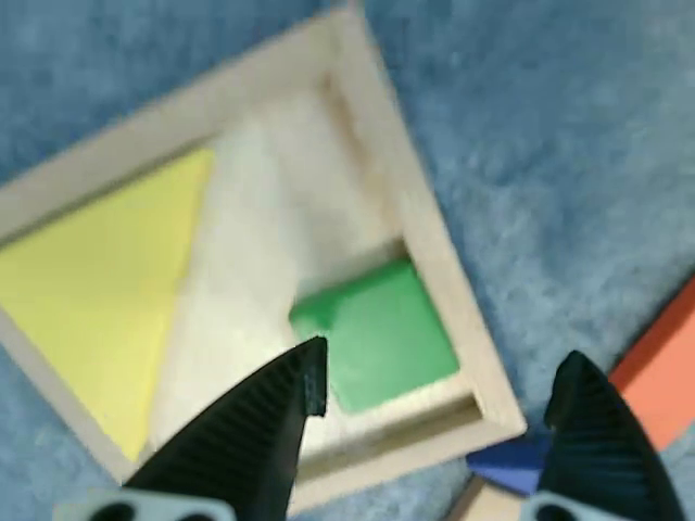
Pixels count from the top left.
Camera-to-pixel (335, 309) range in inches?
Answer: ~4.9 inches
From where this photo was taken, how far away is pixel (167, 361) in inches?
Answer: ~5.5 inches
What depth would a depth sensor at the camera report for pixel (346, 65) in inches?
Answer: ~4.1 inches
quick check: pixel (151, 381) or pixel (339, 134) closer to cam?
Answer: pixel (339, 134)
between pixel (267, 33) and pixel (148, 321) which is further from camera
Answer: pixel (148, 321)
